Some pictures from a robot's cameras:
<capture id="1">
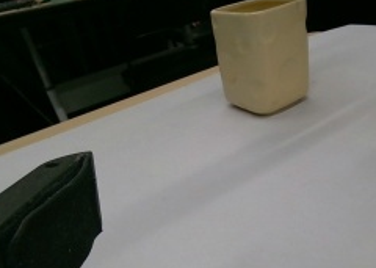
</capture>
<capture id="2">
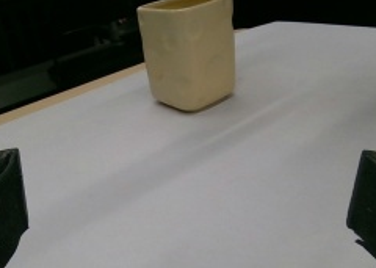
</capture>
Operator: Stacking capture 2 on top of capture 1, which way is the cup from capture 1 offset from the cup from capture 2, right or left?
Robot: right
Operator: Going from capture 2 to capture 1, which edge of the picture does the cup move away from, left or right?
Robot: left
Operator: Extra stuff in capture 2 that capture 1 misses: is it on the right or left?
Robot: right
